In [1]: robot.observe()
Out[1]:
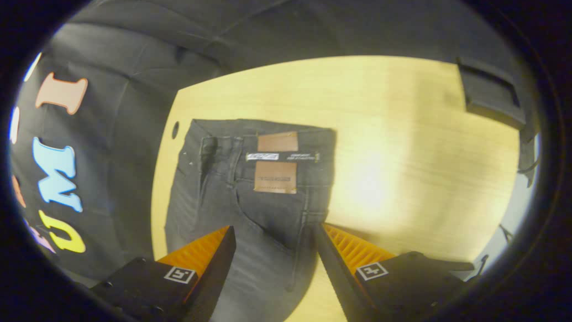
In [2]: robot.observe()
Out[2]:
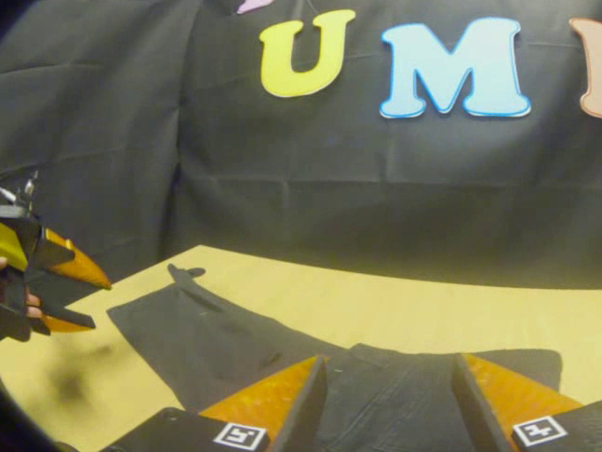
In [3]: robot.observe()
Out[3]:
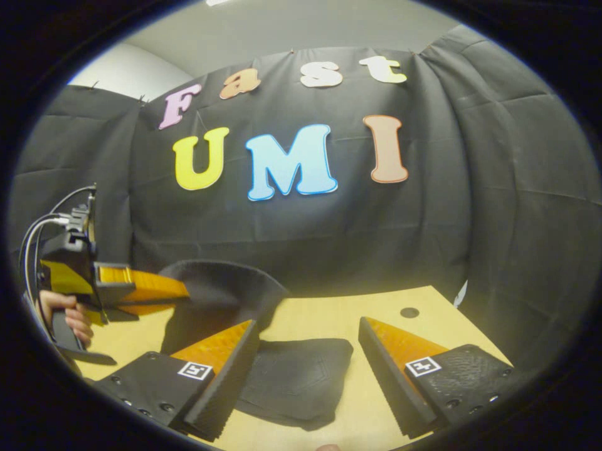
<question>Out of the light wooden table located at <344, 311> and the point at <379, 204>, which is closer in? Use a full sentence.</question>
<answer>When the light wooden table located at <344, 311> and the point at <379, 204> are compared by distance to the camera, the closer is the light wooden table located at <344, 311>.</answer>
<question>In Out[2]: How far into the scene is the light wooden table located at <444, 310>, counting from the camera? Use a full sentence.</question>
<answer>From where the picture was taken, the light wooden table located at <444, 310> is about 16.8 inches away.</answer>
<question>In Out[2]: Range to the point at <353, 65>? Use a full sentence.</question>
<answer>The point at <353, 65> appears at a camera distance of 26.1 inches.</answer>
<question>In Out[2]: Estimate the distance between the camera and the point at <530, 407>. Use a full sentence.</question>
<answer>Relative to the camera, the point at <530, 407> sits at a depth of 2.5 inches.</answer>
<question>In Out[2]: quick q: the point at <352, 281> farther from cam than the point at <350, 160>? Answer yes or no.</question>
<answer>No.</answer>
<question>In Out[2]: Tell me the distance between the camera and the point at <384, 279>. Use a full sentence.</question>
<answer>Looking through the camera, the point at <384, 279> is about 22.8 inches away.</answer>
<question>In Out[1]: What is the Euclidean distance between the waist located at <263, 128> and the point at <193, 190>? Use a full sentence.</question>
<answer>The distance separating the waist located at <263, 128> and the point at <193, 190> is roughly 7.2 inches.</answer>
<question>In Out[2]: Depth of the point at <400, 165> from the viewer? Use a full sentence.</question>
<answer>The camera sees the point at <400, 165> at a depth of 25.1 inches.</answer>
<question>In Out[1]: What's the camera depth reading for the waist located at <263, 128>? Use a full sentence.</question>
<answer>The z-distance from the camera to the waist located at <263, 128> is 7.5 inches.</answer>
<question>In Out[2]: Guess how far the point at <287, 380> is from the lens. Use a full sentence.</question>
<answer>The point at <287, 380> has a depth from the camera of 4.9 inches.</answer>
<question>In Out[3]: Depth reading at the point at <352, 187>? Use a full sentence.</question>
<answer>Seen from the camera, the point at <352, 187> lies at a depth of 27.6 inches.</answer>
